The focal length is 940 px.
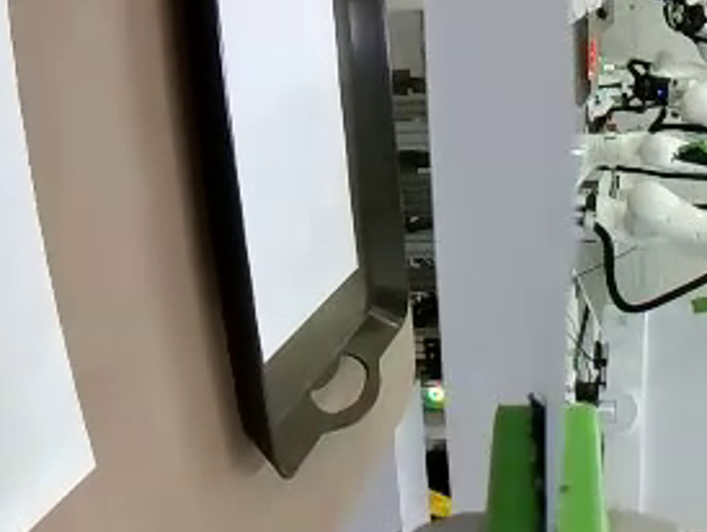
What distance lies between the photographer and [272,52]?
0.608m

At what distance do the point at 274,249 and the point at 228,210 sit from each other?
0.098 m

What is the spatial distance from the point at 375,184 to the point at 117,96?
0.351m

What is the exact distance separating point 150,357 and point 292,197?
192mm

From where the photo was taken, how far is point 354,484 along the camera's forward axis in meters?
0.784

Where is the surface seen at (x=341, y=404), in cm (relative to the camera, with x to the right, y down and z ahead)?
(-1.0, 10.1, 68.0)

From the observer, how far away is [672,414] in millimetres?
2401

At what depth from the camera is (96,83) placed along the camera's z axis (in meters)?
0.438

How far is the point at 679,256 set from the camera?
237.8 cm

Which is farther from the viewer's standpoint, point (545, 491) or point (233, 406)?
point (233, 406)

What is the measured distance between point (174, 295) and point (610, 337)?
84.39 inches

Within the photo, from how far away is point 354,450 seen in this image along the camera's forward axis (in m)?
0.782

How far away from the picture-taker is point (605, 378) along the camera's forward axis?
8.193 ft

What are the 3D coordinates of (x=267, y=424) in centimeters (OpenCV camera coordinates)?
(-5.4, 9.7, 56.7)

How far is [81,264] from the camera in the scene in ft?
1.423

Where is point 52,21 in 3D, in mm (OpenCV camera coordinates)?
(-140, -107, 402)

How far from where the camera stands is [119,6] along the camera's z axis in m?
0.450

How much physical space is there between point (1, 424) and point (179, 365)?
5.99 inches

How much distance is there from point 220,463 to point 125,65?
0.808 feet
